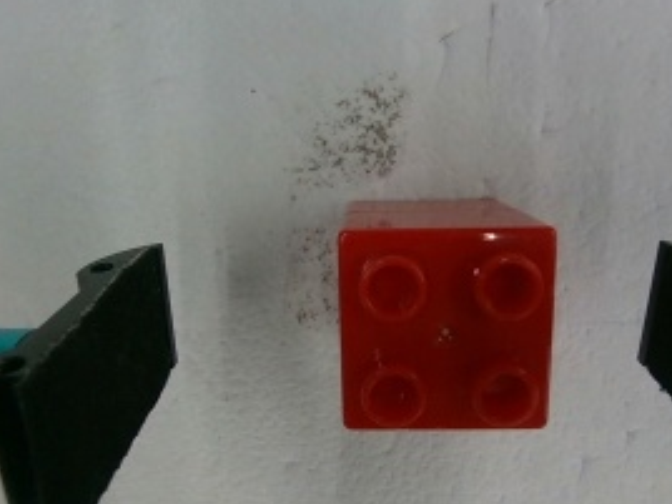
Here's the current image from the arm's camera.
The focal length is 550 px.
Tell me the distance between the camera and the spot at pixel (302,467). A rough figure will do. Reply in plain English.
Roughly 0.13 m from the viewpoint.
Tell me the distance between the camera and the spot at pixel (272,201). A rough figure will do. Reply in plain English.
Roughly 0.12 m from the viewpoint.
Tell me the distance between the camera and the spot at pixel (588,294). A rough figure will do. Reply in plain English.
Roughly 0.12 m from the viewpoint.
